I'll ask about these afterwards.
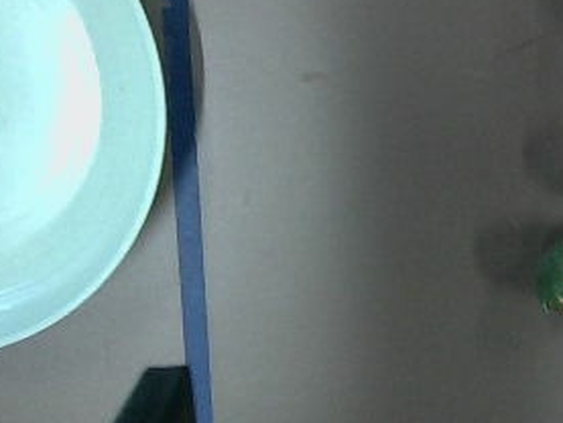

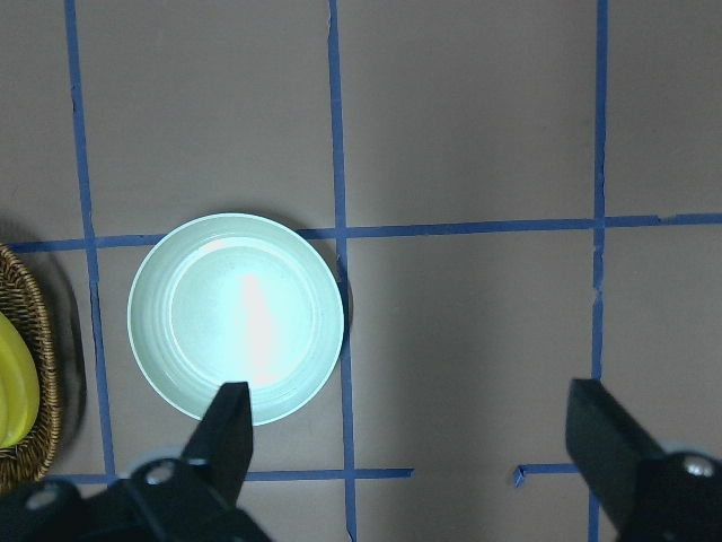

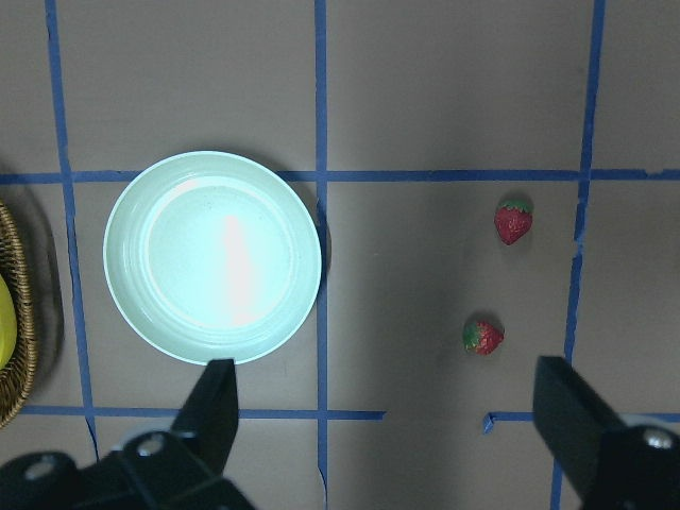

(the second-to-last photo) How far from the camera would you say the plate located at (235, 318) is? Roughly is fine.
50 cm
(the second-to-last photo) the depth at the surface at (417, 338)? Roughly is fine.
50 cm
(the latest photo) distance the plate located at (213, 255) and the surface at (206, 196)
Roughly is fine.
6 cm
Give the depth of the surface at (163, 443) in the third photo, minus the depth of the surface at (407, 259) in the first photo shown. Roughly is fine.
-27 cm
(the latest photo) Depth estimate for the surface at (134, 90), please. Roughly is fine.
45 cm
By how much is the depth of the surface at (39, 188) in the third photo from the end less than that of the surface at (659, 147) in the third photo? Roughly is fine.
7 cm
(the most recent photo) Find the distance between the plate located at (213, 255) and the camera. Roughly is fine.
47 cm
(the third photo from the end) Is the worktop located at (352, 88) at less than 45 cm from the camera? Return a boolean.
true
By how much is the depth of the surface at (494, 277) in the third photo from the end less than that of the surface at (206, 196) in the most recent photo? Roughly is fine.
9 cm
